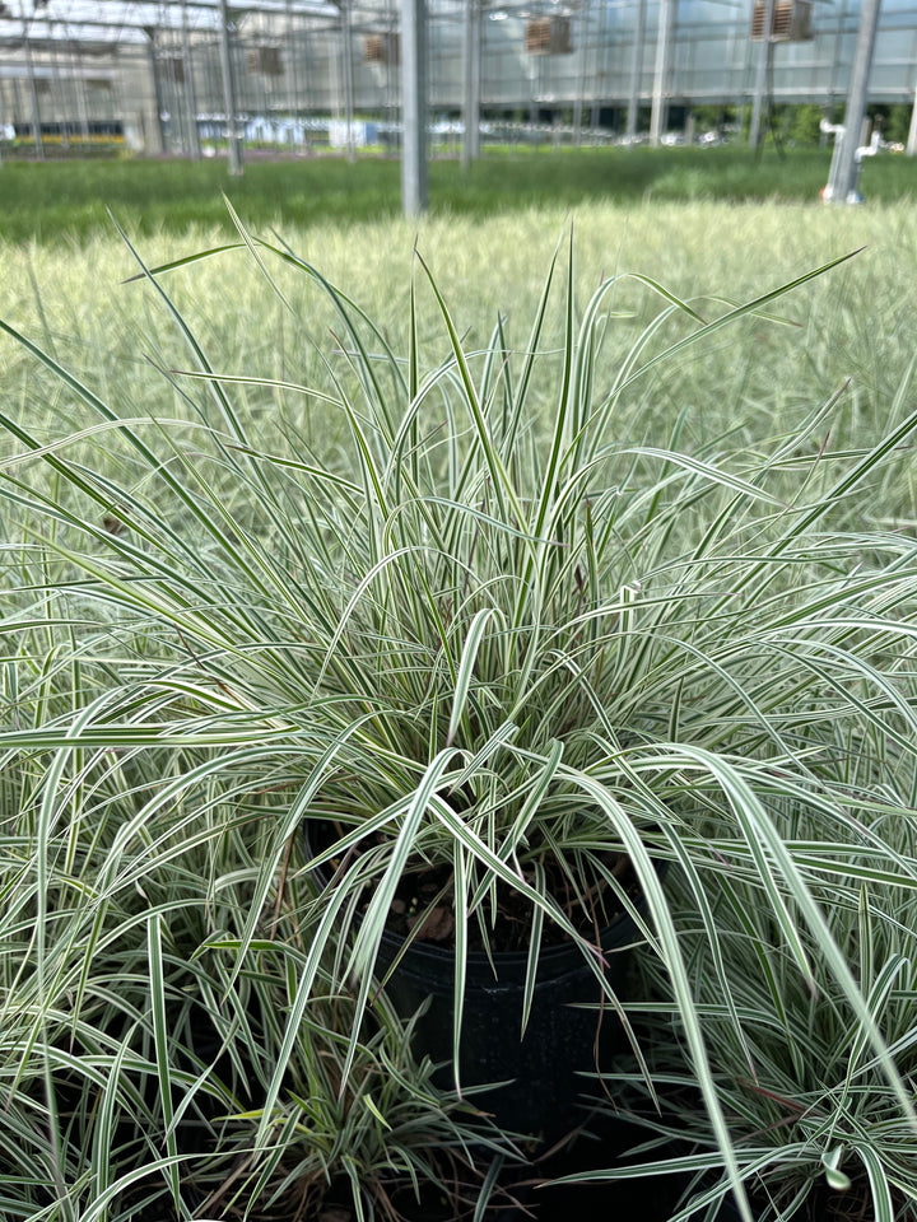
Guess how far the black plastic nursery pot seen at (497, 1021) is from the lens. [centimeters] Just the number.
56.7

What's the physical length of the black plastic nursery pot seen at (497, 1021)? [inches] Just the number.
6.5

